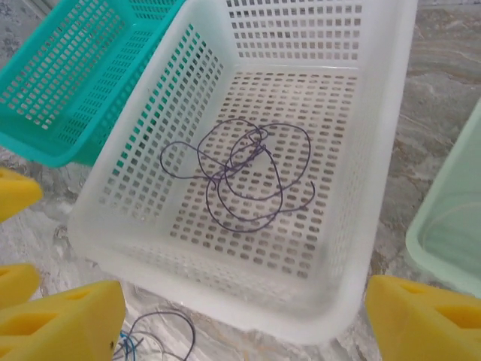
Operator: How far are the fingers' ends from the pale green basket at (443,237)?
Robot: Approx. 25.2 centimetres
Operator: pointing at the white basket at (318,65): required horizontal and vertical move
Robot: Right 10.1 centimetres / up 4.5 centimetres
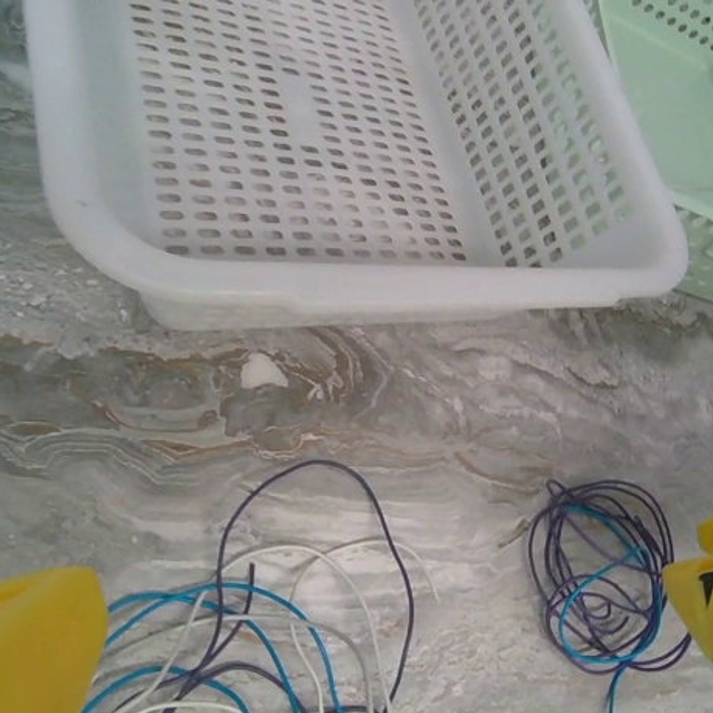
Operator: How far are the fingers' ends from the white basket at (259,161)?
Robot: Approx. 27.9 centimetres
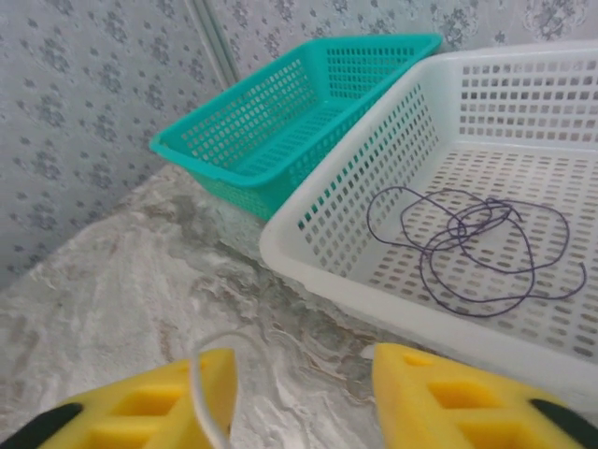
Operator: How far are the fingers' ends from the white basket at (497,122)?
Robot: Approx. 42.5 centimetres
